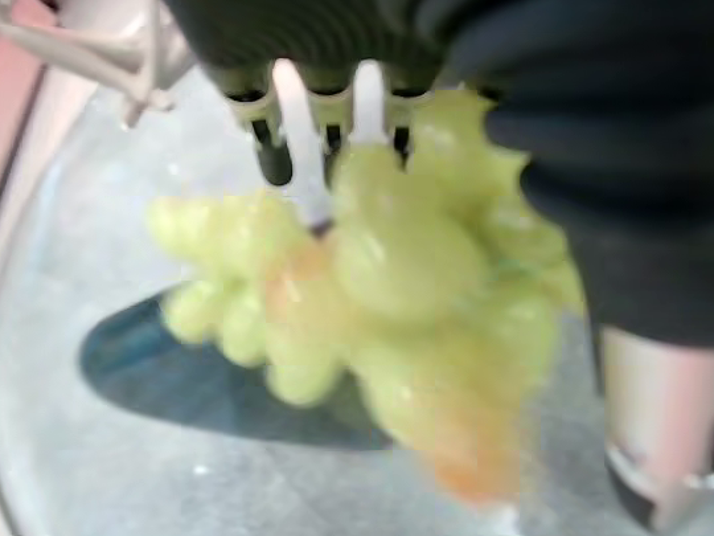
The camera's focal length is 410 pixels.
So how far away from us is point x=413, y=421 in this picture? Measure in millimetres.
It's about 100 mm away.
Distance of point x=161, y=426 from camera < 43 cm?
yes
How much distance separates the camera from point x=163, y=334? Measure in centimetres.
It's 22.4 cm away.
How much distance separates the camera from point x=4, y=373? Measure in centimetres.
Roughly 26.1 cm from the viewpoint.
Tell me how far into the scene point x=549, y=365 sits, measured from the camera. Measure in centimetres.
11.5 cm.
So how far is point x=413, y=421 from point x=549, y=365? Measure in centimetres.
I get 4.4 cm.
